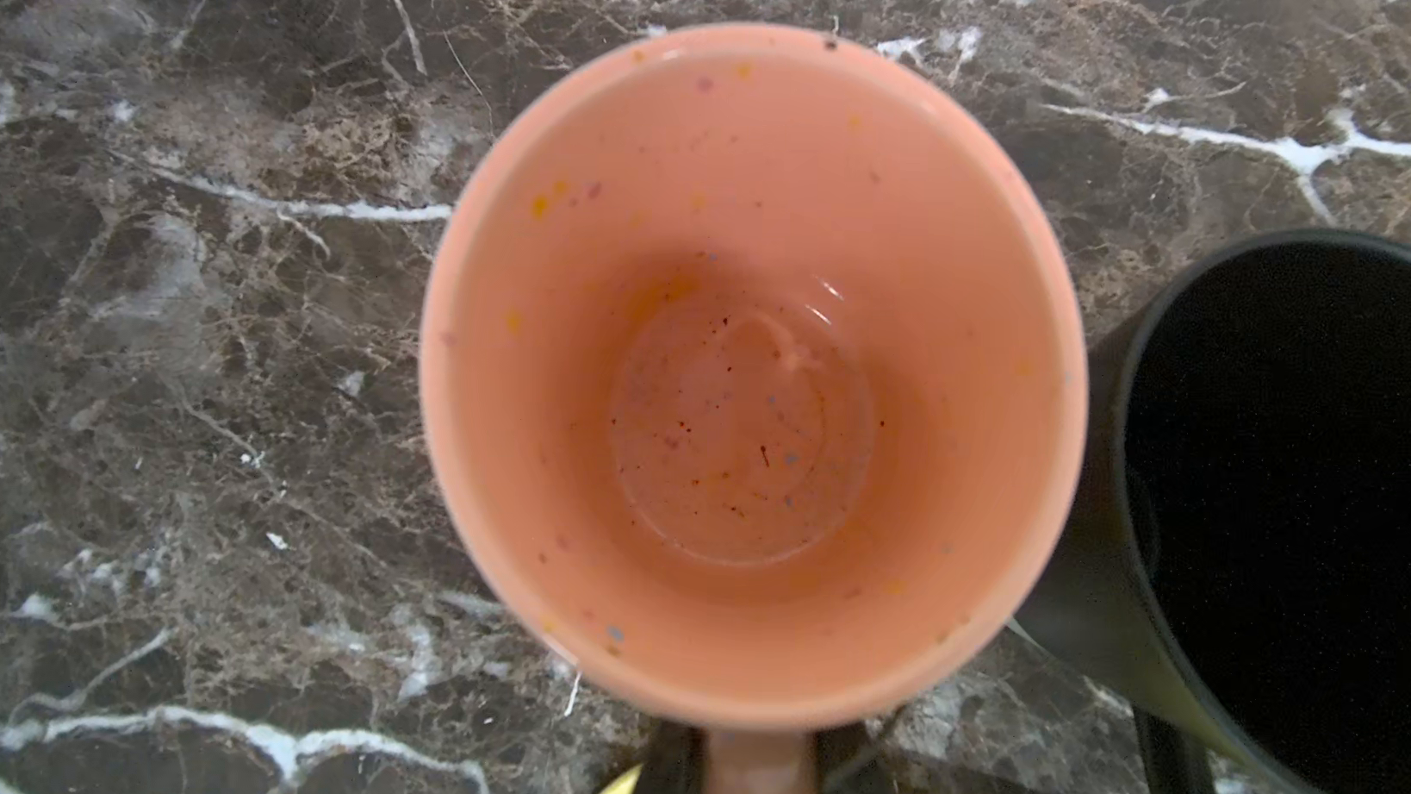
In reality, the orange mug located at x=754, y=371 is 0.086 m wide.
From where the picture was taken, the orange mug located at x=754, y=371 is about 0.138 m away.
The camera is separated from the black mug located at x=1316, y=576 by 0.137 m.
